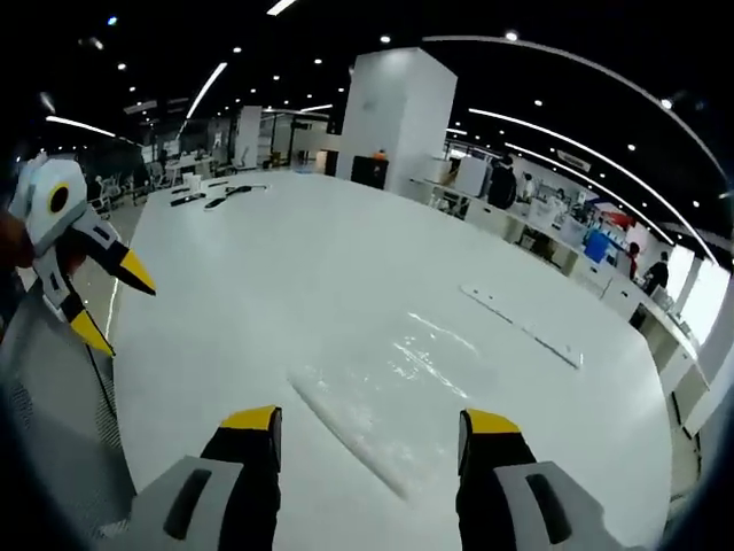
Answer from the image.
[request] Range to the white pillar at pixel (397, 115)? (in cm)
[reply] 228.7 centimetres
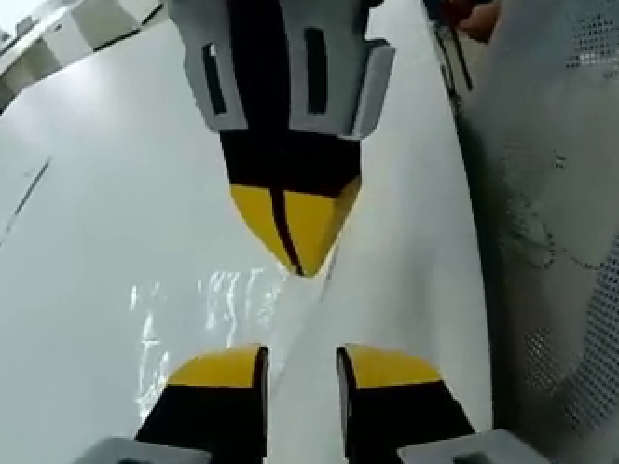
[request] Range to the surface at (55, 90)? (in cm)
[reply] 84.9 centimetres
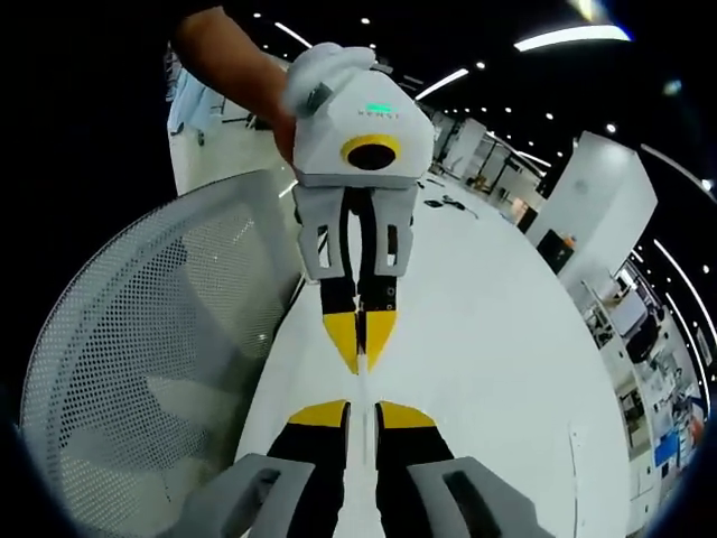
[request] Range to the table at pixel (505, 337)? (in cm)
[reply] 42.1 centimetres
